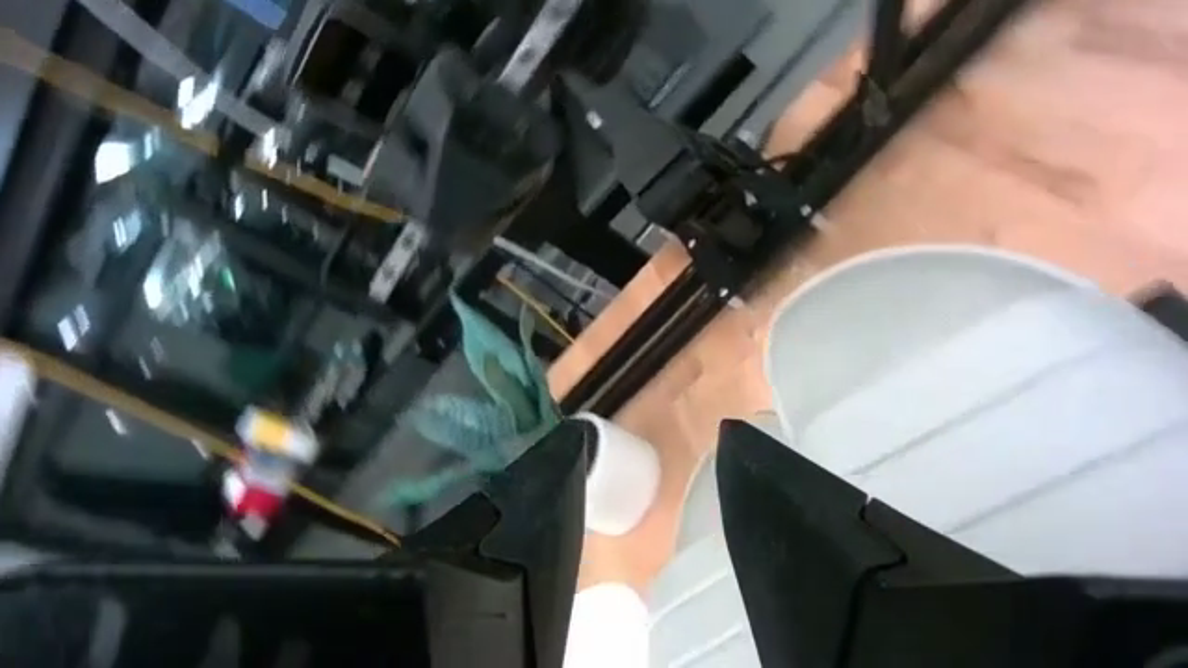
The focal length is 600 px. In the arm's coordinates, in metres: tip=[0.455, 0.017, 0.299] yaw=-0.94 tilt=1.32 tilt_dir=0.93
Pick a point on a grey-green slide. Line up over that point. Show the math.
Grey-green slide: at (964, 409)
Where the gripper would land: below the image
Gap right in the image ≈ 0.031 m
Gap up in the image ≈ 0.033 m
Image right, in the arm's axes = (cos(yaw), sin(yaw)) = (cos(-0.94), sin(-0.94)) = (0.590, -0.808)
Image up, in the arm's axes = (-sin(yaw), cos(yaw)) = (0.808, 0.590)
Move = gap right × image right + gap up × image up = 0.031 × (0.590, -0.808) + 0.033 × (0.808, 0.590) = (0.045, -0.006) m
New position = tip + move = (0.455, 0.017) + (0.045, -0.006) = (0.500, 0.011) m
Length of the move = √(0.045² + (-0.006)²) = 0.045 m
Lined up already (within 0.02 m)? 0.045 ≥ 0.02, so no
